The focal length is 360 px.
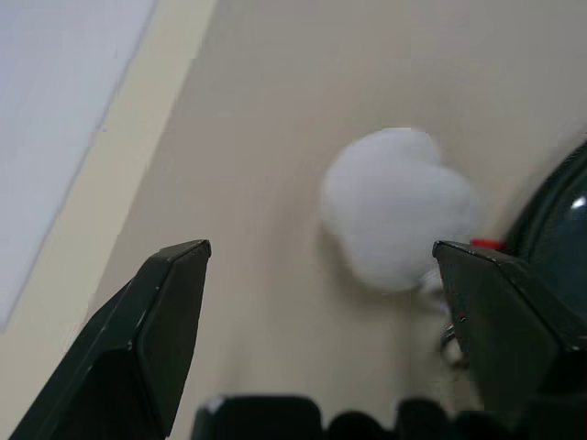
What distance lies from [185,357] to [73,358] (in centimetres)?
2.5

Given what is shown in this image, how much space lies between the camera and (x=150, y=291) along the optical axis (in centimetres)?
6.9

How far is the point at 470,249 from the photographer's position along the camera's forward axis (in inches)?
3.52

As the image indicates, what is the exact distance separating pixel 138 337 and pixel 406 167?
4.40 inches

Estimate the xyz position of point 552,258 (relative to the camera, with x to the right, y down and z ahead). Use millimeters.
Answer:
(98, 14, 136)

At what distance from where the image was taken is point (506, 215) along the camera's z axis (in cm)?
14.8

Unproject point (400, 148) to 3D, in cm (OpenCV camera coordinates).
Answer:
(4.2, -2.9, 14.2)

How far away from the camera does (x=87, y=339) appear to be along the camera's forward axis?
0.061 meters

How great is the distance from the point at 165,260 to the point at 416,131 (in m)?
0.114

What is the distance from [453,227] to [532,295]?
0.248 ft

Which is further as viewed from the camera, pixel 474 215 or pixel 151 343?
pixel 474 215

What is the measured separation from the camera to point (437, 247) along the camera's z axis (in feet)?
0.359

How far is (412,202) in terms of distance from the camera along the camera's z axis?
13.5cm

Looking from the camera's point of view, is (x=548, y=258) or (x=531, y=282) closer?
(x=531, y=282)

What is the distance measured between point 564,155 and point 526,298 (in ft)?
0.363

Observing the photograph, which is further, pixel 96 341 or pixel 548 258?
pixel 548 258

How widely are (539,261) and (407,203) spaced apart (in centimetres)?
5.3

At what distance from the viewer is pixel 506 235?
14.6 centimetres

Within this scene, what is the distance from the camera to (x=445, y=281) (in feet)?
0.335

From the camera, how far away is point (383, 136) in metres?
0.147

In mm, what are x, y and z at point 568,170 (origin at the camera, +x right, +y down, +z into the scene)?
(109, -20, 142)
